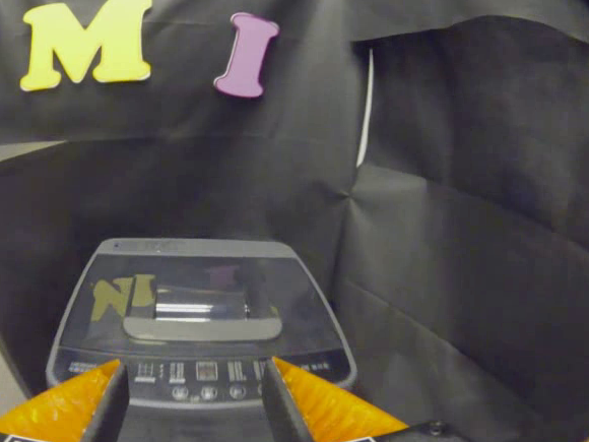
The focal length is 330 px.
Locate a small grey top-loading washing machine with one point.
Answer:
(199, 344)

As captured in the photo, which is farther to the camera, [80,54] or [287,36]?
[287,36]

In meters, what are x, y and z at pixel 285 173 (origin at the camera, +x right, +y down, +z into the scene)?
(-0.021, -0.152, 0.912)

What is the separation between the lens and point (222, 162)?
0.862 m

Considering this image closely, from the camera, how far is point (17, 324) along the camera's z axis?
318 mm

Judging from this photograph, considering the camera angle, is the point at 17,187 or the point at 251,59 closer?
the point at 17,187

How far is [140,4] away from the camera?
1.979 ft

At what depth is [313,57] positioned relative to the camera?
32.34 inches

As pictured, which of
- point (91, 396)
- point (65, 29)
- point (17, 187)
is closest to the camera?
point (91, 396)

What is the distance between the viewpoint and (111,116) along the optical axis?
0.703 m

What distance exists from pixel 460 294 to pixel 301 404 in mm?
659

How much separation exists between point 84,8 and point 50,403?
3.170 ft

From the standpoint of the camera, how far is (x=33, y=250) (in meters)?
0.389

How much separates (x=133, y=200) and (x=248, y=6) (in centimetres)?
72.4

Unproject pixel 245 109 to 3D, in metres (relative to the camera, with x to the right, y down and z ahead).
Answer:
(-0.117, -0.347, 0.833)

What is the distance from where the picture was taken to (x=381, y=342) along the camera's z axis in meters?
0.805

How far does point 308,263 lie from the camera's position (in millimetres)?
972

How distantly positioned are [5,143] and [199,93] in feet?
1.846
